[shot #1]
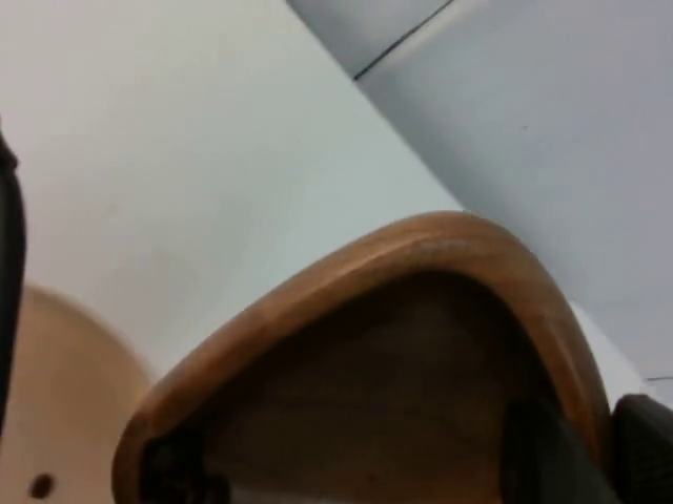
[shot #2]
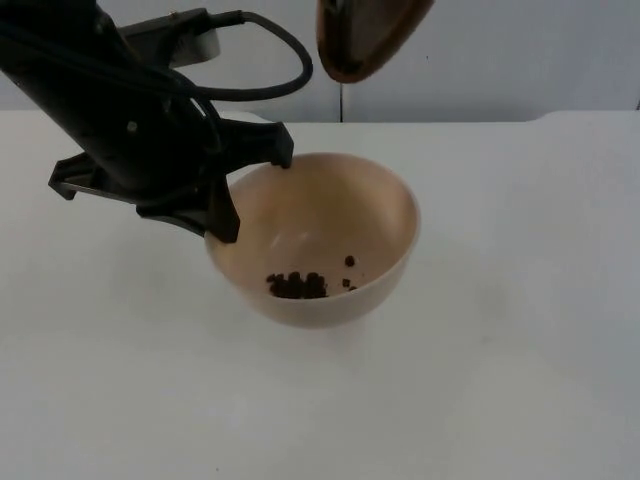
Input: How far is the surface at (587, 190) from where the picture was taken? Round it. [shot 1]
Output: 21 inches.
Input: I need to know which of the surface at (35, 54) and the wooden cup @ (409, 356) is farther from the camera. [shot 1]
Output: The surface at (35, 54).
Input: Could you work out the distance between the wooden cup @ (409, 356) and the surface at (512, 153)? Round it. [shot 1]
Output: 18 inches.
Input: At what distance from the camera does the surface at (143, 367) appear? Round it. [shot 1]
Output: 15 inches.
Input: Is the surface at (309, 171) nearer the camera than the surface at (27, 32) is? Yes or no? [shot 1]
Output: No.
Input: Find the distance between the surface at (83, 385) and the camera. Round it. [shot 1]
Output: 14 inches.
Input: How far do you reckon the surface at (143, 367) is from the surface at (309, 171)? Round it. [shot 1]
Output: 7 inches.
